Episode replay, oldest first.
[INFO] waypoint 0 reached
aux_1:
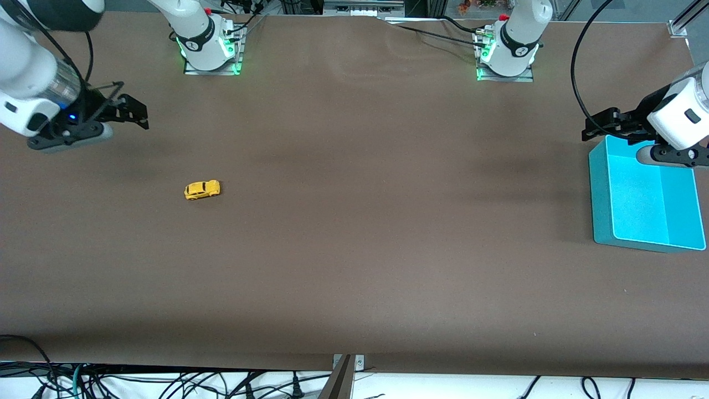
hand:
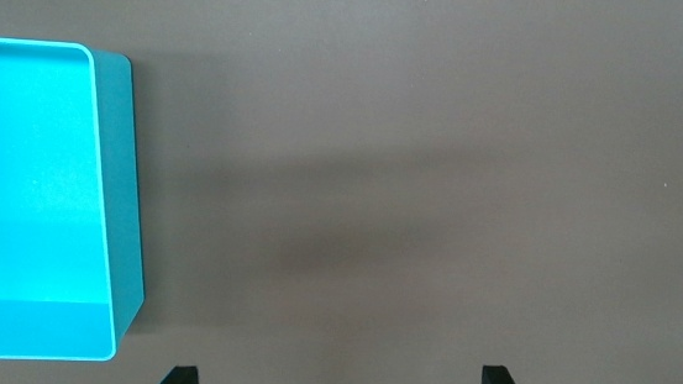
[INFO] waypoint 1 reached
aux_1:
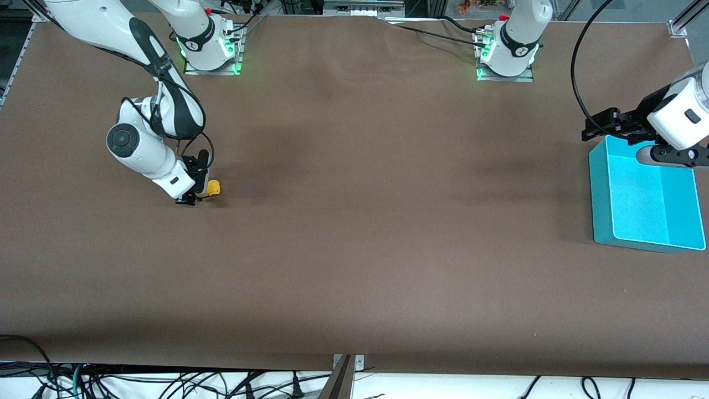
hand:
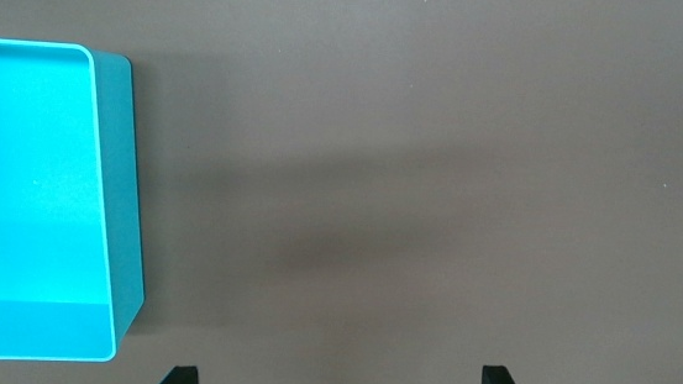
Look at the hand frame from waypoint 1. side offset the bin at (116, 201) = left: 10 inches
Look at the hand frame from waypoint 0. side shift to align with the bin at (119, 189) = left: 10 inches
